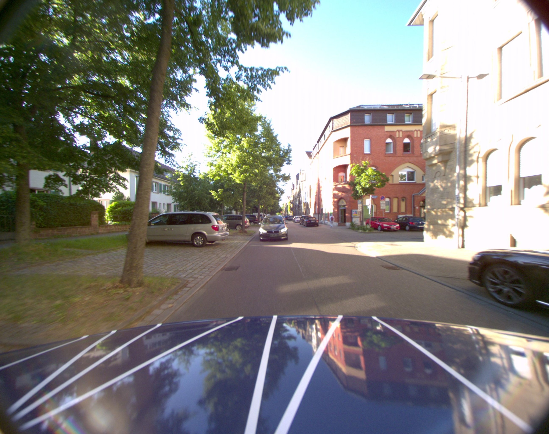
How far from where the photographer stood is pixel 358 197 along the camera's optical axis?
20.5 metres

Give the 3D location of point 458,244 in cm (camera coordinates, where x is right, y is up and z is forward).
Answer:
(755, -106, 796)

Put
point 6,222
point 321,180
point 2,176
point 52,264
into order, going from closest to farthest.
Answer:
point 2,176 < point 52,264 < point 6,222 < point 321,180

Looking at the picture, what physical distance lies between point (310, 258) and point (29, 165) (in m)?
8.68

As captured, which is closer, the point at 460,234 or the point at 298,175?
the point at 460,234

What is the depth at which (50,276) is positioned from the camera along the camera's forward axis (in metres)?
5.22

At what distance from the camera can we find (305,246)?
35.3 ft

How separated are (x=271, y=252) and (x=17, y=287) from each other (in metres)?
7.24

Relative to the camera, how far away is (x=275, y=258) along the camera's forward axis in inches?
312

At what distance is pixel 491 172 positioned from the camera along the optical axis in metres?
7.18

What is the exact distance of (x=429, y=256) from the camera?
25.2 ft

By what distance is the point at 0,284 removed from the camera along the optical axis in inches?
170

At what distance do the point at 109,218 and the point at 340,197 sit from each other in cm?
2465

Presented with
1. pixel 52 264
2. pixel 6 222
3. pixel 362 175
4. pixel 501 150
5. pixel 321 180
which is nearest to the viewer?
pixel 52 264

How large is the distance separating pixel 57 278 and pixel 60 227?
9.20 metres

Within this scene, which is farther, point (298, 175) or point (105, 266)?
point (298, 175)

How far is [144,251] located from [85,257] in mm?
1976

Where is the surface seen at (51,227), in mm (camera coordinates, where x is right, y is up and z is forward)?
(-12121, -432, 10423)

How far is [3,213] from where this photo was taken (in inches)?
366

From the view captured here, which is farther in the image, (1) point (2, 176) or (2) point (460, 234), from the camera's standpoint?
(2) point (460, 234)

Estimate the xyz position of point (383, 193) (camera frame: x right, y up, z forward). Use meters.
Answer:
(13.85, 3.31, 24.80)

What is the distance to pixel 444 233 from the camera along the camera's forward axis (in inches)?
351

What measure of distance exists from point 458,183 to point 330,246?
241 inches
